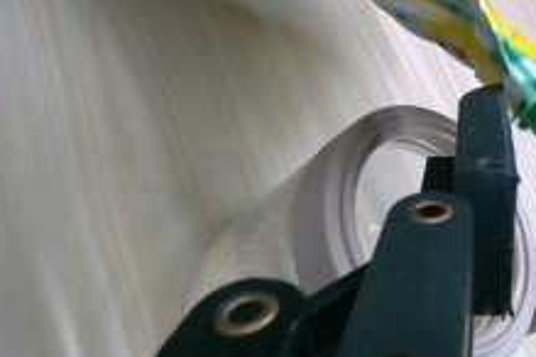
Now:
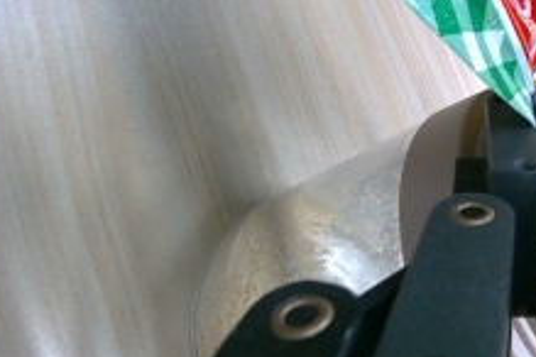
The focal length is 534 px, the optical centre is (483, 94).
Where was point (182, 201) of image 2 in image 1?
[178, 216]
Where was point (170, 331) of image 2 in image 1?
[165, 317]
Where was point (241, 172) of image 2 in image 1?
[231, 191]
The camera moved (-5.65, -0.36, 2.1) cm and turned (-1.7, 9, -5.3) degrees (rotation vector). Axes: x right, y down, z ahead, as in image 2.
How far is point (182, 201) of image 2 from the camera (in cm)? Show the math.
Match in image 1: (178, 216)
Lens distortion: small
With the camera's turn undone = (178, 216) rotated by (1.7, -9, 5.3) degrees = (46, 177)
Parallax in x = 46 - 182 = -136 px
Pixels from centre = 46 - 483 = -437 px
Depth = (focal length · move right - pixels from centre · move ahead) / parallax = (534 · (-5.65) - (-437) · 2.1) / (-136) = (-3017.1 - (-917.7)) / (-136) = -2099.4 / (-136) = 15.4 cm
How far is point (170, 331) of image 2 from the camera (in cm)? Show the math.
Match in image 1: (165, 317)
Lens distortion: small
With the camera's turn undone = (165, 317) rotated by (1.7, -9, 5.3) degrees = (22, 287)
Parallax in x = 22 - 170 = -148 px
Pixels from centre = 22 - 483 = -461 px
Depth = (focal length · move right - pixels from centre · move ahead) / parallax = (534 · (-5.65) - (-461) · 2.1) / (-148) = (-3017.1 - (-968.1)) / (-148) = -2049 / (-148) = 13.8 cm
